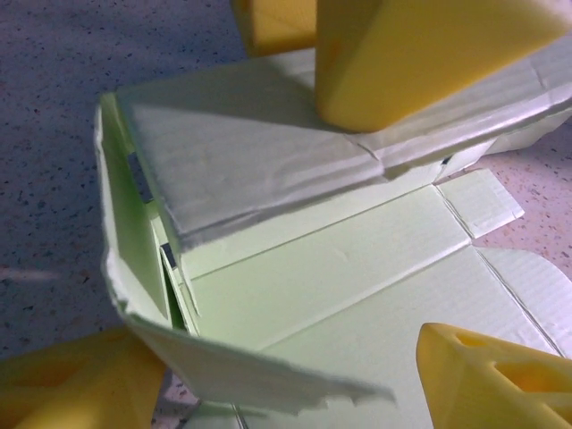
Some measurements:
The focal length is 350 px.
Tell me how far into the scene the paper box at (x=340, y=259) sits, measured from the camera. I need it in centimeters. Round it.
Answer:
about 17 cm
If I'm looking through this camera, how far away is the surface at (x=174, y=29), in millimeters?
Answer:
about 234 mm
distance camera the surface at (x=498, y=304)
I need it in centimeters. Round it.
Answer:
about 17 cm
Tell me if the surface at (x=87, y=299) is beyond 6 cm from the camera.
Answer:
yep
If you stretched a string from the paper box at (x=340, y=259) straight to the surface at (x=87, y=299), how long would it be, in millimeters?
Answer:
about 110 mm
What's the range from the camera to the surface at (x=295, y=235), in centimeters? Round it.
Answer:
about 17 cm
